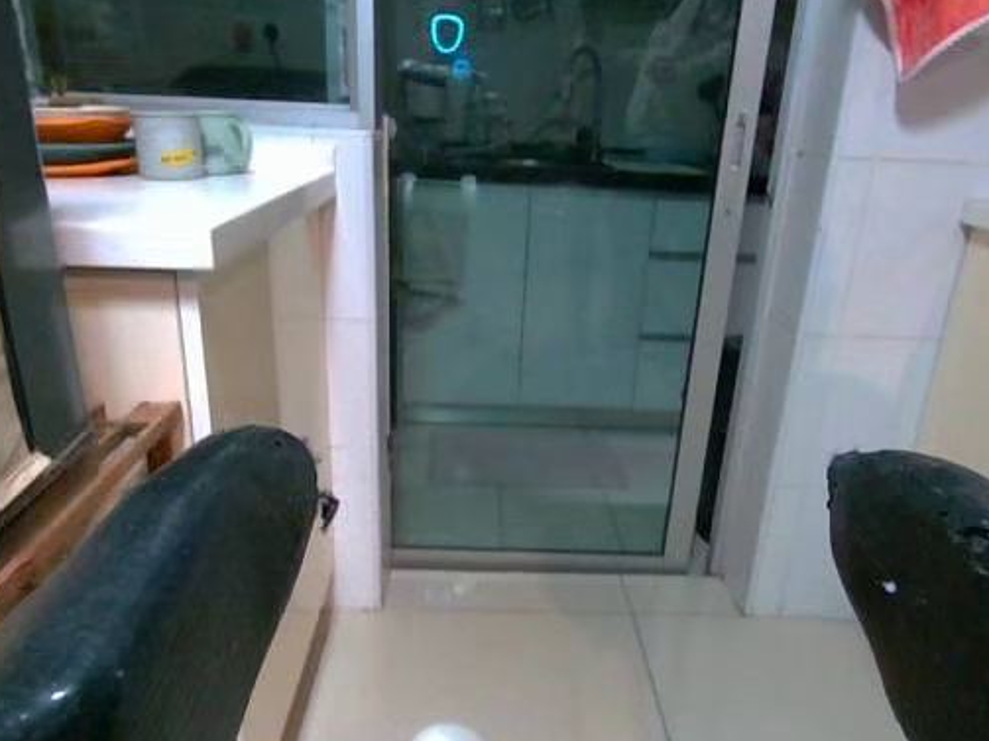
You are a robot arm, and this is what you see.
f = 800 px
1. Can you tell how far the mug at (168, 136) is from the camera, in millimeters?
About 906mm.
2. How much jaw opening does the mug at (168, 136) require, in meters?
About 0.071m.
